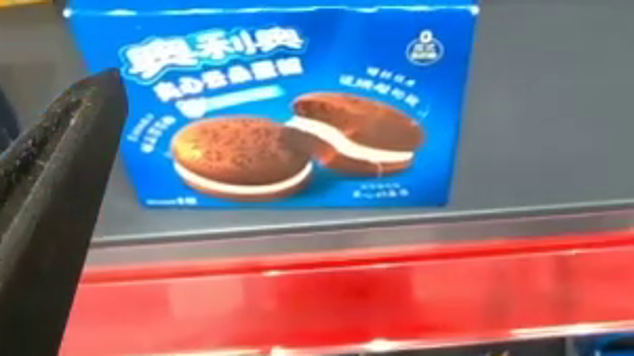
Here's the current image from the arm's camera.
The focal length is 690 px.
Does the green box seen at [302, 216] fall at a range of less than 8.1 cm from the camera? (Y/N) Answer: Not in this picture
Give the pixel coordinates of the blue cookie box. Answer: [287, 32]
Give me the depth of the spot at [239, 247]. (Unit: cm) Answer: 22.7 cm
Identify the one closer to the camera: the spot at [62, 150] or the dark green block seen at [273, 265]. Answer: Dark green block not found
